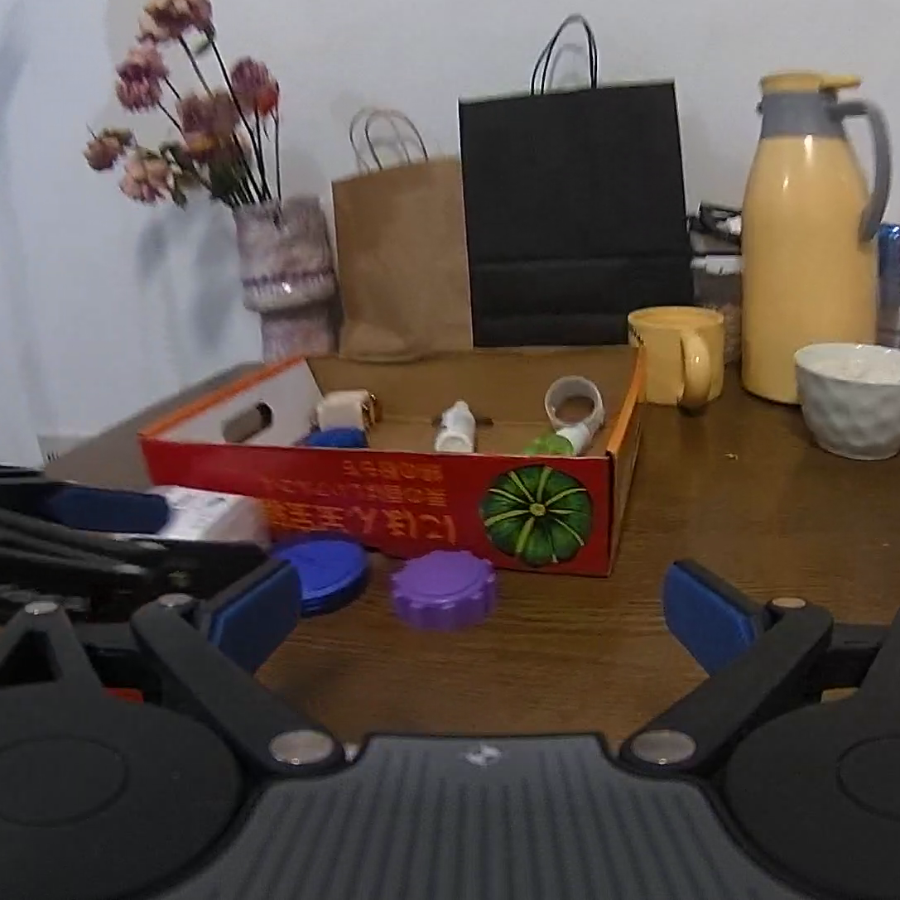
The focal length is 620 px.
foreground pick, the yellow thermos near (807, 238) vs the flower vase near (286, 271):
the yellow thermos
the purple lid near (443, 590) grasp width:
5.3 centimetres
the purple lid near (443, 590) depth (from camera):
29.2 centimetres
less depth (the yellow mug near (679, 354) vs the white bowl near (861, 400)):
the white bowl
